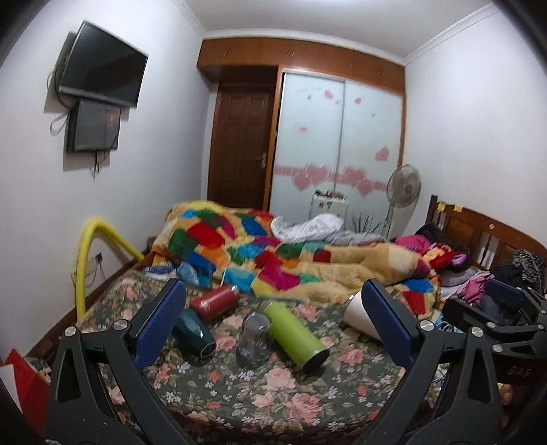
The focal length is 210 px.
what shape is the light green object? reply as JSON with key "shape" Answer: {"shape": "cylindrical"}
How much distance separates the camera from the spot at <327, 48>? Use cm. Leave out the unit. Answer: 176.7
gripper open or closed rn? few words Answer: open, fingers apart
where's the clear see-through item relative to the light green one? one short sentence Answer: The clear item is next to the light green one, on its left.
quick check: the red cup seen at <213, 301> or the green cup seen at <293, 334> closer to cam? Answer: green cup
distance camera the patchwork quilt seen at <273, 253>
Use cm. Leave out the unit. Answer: 90.1
